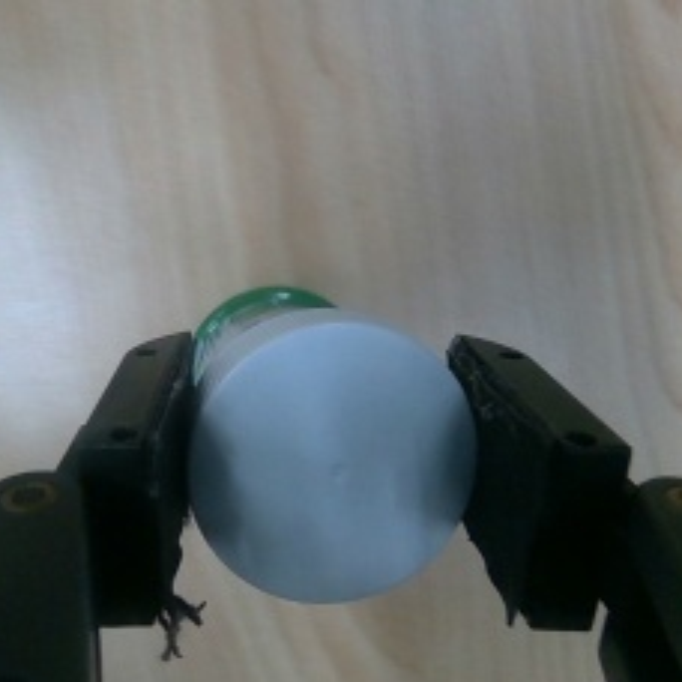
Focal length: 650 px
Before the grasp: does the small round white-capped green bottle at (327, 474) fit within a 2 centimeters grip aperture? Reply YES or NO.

NO

